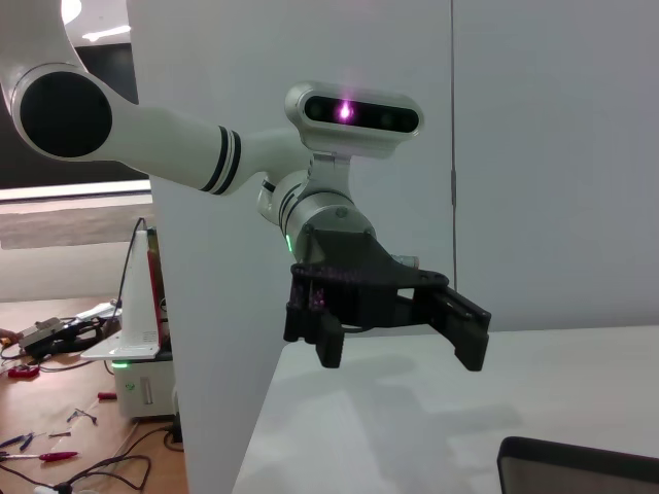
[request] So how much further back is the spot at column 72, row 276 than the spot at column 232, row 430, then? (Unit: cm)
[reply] 258.5 centimeters
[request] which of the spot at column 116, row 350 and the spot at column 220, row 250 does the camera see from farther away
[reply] The spot at column 116, row 350
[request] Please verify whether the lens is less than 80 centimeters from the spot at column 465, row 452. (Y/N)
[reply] Y
